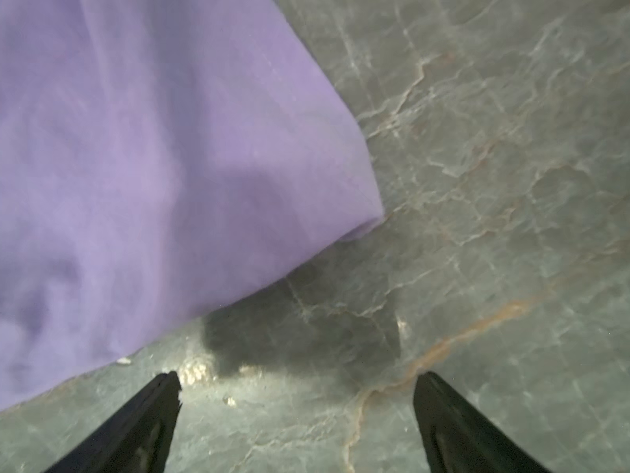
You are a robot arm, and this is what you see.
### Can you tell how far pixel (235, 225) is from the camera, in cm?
Approx. 10.3 centimeters

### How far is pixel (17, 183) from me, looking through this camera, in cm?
Approx. 9.2 centimeters

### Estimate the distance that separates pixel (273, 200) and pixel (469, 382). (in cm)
Approx. 10.8 centimeters

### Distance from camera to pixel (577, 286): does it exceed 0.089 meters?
Yes

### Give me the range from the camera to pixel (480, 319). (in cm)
Approx. 11.3 centimeters

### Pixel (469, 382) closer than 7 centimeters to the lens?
No

